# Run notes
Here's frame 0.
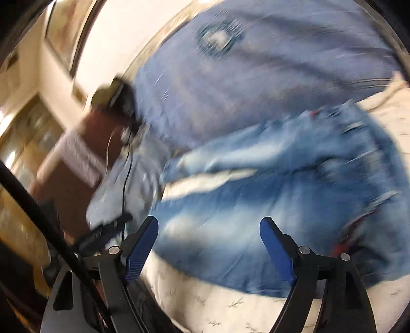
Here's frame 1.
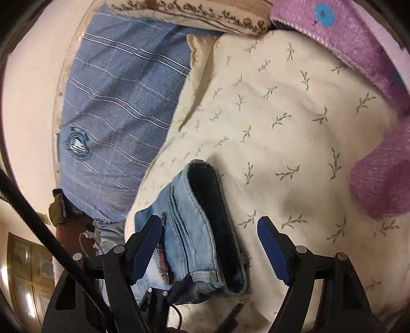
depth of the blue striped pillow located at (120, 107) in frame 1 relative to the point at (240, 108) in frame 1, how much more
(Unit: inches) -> by 5.2 inches
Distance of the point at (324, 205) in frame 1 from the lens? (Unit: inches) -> I'd estimate 4.7 inches.
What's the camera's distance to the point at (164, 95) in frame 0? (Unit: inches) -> Around 22.1 inches.
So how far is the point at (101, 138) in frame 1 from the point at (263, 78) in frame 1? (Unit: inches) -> They're about 18.7 inches apart.
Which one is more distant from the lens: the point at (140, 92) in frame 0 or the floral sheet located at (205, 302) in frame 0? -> It would be the point at (140, 92) in frame 0.
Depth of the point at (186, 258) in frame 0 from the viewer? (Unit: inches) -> Looks like 9.9 inches.
